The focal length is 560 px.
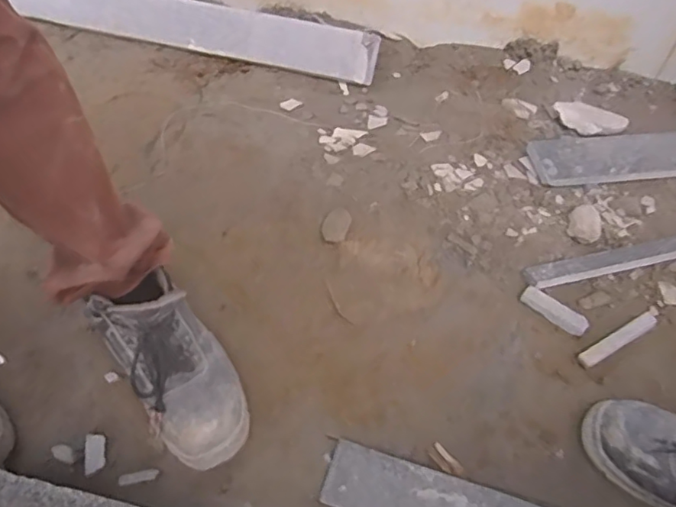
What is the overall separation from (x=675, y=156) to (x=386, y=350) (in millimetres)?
639

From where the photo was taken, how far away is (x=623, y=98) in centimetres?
111.6

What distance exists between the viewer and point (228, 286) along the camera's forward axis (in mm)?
800

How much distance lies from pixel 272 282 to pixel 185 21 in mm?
627

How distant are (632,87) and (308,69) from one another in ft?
2.100

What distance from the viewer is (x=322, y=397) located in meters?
0.700

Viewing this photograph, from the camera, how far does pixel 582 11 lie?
1.038 m

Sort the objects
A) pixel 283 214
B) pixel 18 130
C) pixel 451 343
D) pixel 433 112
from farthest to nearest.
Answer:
pixel 433 112, pixel 283 214, pixel 451 343, pixel 18 130

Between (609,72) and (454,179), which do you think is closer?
(454,179)

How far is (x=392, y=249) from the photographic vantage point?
0.847 meters

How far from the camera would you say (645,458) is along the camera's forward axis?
0.627 m

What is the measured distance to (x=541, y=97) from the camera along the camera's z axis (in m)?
1.080

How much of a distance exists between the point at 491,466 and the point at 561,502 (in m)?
0.084

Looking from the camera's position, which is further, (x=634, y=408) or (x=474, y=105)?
(x=474, y=105)

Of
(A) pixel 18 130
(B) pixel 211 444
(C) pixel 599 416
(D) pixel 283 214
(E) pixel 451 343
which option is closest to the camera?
(A) pixel 18 130

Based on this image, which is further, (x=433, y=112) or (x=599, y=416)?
(x=433, y=112)

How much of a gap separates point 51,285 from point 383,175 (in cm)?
53.6

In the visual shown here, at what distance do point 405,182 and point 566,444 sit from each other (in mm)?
448

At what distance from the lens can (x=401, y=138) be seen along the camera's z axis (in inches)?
39.69

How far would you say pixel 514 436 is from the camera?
2.308 ft

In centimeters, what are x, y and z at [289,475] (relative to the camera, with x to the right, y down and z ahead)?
(-5.5, 25.4, 64.5)

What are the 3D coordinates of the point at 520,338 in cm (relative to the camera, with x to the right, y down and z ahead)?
(24.9, 11.6, 77.5)

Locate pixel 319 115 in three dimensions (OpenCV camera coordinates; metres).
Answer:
(-0.034, -0.251, 1.026)
